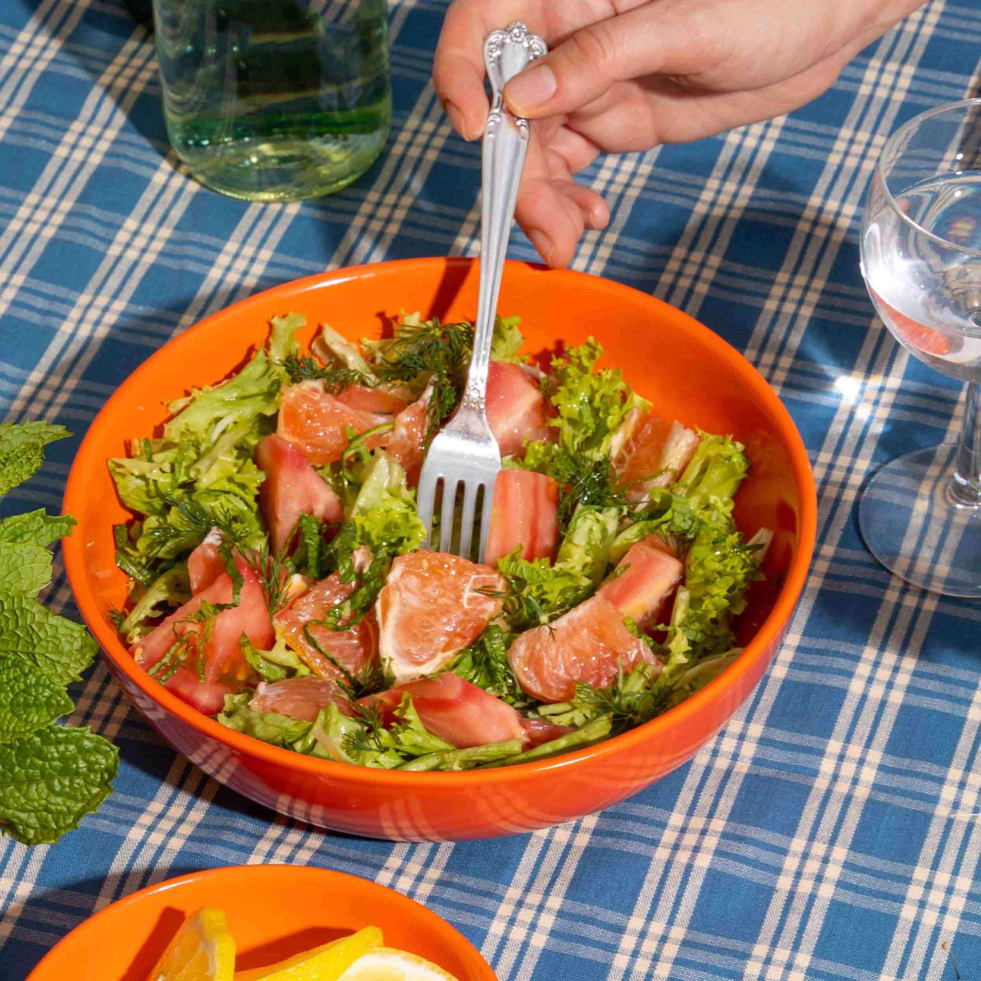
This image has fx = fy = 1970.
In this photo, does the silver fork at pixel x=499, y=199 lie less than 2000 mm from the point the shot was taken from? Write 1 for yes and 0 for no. 1
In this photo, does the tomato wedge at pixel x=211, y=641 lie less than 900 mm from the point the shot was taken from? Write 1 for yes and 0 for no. 1
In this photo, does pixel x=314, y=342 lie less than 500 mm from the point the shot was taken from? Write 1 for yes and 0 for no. 0
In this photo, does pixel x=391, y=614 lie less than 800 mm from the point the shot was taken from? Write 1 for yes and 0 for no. 1
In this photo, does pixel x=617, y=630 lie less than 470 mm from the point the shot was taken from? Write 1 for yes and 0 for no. 0
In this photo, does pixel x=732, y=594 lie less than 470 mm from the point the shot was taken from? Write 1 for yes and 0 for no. 0
